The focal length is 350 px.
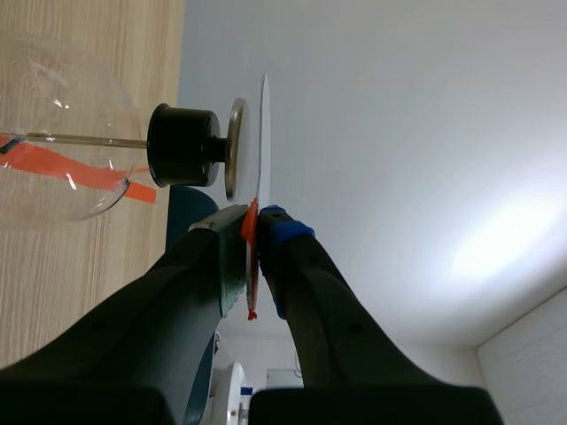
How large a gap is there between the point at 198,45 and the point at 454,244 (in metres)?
1.422

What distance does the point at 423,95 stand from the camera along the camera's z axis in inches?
44.10

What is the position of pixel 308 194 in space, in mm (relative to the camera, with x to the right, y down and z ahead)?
(83, -67, 1462)

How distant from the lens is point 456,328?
2.340 metres

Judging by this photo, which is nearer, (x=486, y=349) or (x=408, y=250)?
(x=408, y=250)

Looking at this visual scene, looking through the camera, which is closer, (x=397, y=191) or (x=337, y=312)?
(x=337, y=312)

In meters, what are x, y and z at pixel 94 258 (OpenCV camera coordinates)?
(-0.185, 0.046, 0.327)

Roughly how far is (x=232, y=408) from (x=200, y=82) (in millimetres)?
1910

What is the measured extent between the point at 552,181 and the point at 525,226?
0.277 metres

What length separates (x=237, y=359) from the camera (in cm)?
252.3

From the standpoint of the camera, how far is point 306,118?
1.192 metres

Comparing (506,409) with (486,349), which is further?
(486,349)

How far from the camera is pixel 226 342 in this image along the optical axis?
258.6 centimetres

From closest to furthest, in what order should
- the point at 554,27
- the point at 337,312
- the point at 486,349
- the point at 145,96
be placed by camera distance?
the point at 337,312 → the point at 145,96 → the point at 554,27 → the point at 486,349

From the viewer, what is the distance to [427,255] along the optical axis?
175.1cm

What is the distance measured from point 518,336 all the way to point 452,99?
1.834 meters

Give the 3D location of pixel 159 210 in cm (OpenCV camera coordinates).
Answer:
(-18.9, 0.0, 50.7)

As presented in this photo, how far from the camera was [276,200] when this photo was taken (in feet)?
4.918

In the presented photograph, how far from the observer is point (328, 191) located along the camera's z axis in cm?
144.9

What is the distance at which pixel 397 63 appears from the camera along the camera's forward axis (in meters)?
1.046

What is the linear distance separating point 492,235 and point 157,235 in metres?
1.598

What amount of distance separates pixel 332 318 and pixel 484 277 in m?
2.121

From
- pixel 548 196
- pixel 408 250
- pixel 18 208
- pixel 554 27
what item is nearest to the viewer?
pixel 18 208
